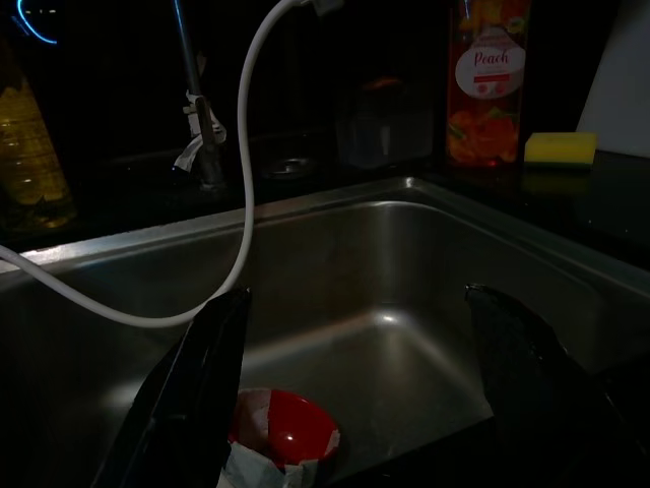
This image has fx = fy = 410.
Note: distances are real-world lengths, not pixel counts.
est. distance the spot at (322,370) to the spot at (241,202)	9.2 in
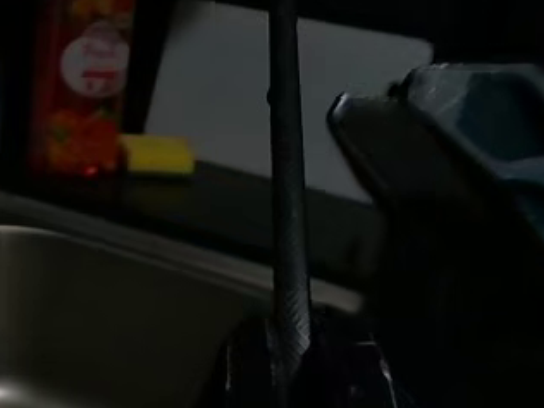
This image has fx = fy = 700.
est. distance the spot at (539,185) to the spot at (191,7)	30.2 in
